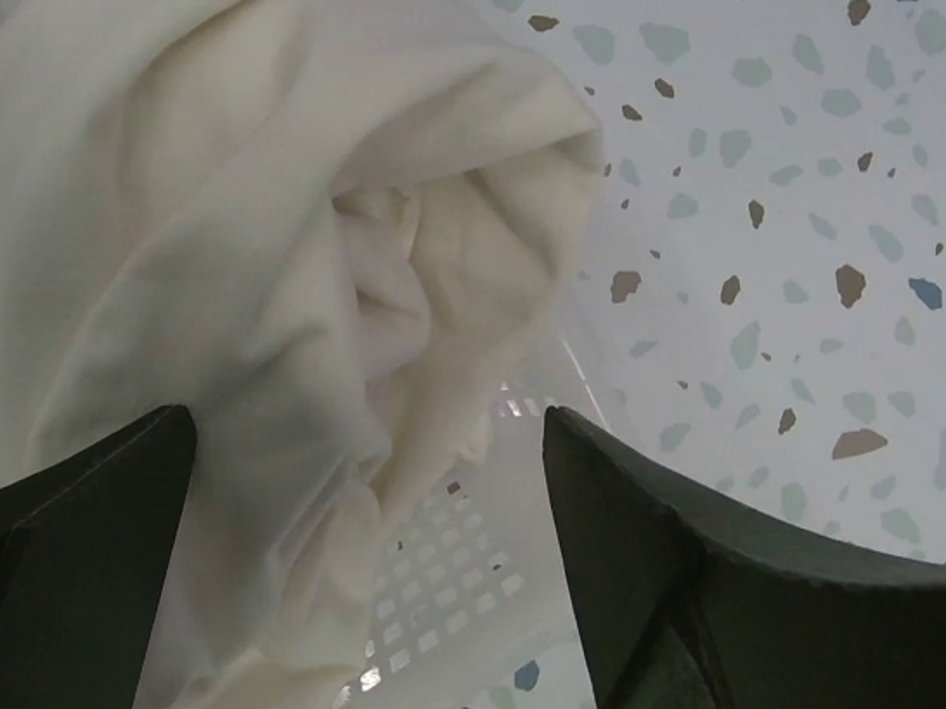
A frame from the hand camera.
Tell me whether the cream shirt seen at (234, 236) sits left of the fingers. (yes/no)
yes
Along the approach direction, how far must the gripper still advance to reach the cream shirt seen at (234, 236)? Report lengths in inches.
0.3 inches
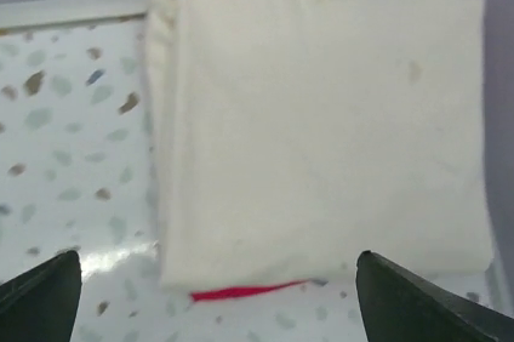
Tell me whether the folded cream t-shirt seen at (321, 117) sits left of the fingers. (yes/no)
no
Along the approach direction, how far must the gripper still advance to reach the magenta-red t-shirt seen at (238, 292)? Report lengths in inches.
4.0 inches
